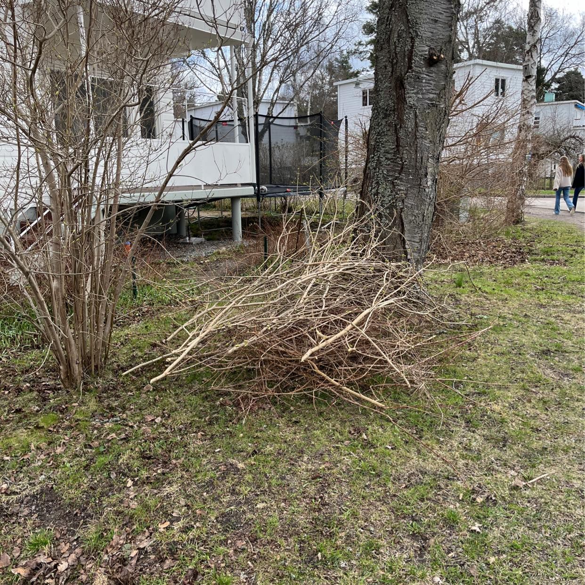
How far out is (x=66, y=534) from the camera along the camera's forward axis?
2.42 meters

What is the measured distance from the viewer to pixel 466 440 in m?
3.21

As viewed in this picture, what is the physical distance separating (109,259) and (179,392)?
1.17 metres

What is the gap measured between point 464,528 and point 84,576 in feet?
5.98

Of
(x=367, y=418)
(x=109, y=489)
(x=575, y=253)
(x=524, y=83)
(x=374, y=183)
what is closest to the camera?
(x=109, y=489)

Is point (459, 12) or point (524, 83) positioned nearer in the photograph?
point (459, 12)

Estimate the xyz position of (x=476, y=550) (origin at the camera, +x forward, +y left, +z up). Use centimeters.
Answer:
(231, -88, -123)

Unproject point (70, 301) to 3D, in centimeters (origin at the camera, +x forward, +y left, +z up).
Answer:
(390, 178, -7)

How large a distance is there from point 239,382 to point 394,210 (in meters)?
2.46

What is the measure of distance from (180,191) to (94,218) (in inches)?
226

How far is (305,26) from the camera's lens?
14.1 meters

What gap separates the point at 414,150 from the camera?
4918 mm

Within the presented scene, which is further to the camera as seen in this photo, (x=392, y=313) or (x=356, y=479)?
(x=392, y=313)

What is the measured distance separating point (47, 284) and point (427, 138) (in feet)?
12.3

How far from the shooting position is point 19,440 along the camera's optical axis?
3174 millimetres

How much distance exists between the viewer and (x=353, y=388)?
378 cm

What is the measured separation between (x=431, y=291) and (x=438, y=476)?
12.6 feet

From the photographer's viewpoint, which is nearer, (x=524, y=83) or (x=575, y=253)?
(x=575, y=253)

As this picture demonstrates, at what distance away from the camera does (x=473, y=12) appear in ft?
114

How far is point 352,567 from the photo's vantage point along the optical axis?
223cm

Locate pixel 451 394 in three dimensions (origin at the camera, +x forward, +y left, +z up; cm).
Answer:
(381, -124, -79)

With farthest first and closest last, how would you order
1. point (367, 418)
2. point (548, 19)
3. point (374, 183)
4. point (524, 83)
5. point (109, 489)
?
point (548, 19) > point (524, 83) > point (374, 183) > point (367, 418) > point (109, 489)

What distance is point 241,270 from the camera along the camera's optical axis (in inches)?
289
